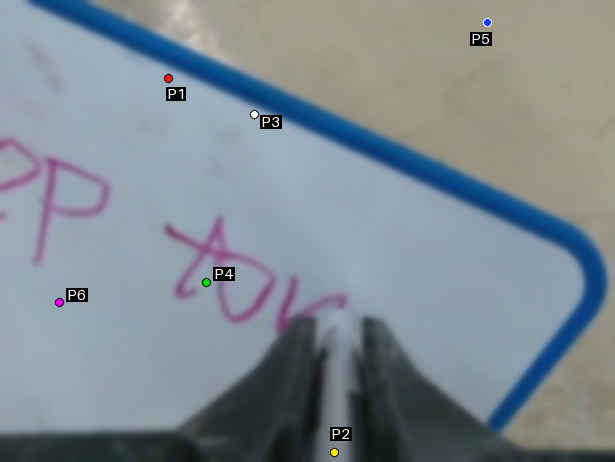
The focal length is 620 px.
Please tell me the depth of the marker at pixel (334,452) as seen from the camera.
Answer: 0.096m
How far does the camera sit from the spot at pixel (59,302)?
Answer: 0.228m
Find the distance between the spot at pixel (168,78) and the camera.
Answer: 0.177m
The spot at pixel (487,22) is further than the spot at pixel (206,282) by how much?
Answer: 0.113m
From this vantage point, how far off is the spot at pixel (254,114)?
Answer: 0.175m
